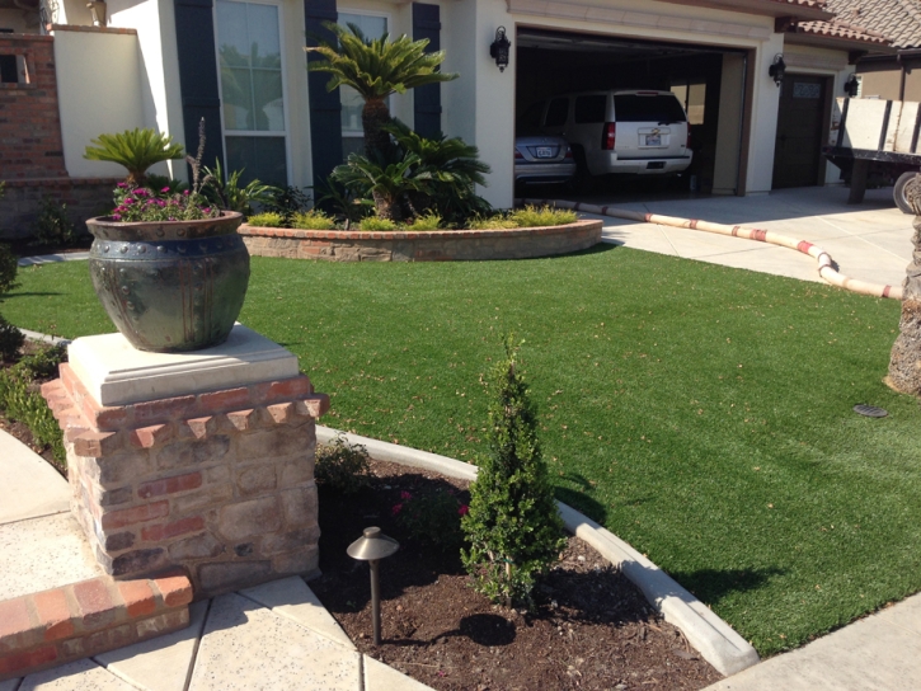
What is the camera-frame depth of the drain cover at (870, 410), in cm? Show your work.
Opposite edges: (853, 407), (887, 415)
Real size across the line of sight: about 24.4 cm
Size in pixels = sqrt((887 - 853)^2 + (415 - 407)^2) = 35 px
Focal length: about 820 px
Distance = focal length * real size / size in pixels = 820 * 24.4 / 35 = 571.7 cm
